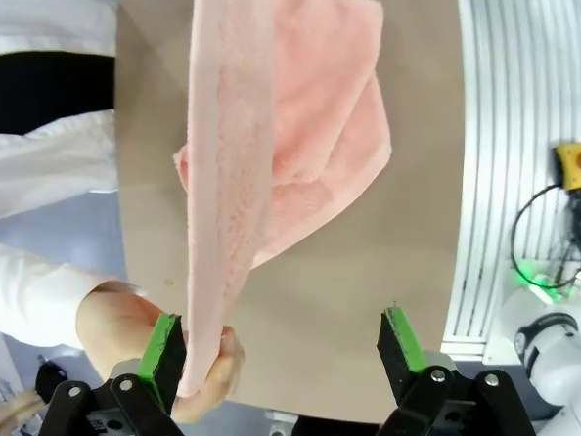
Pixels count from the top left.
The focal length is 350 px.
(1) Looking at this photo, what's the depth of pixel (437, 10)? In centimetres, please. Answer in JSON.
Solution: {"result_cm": 42.2}
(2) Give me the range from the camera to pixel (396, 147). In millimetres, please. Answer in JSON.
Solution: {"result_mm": 483}
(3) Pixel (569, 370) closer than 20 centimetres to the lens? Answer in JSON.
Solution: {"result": false}
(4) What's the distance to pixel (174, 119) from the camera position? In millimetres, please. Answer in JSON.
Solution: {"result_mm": 557}
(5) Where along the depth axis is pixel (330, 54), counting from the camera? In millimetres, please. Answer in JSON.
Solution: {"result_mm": 444}
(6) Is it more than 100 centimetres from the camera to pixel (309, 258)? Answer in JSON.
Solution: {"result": false}
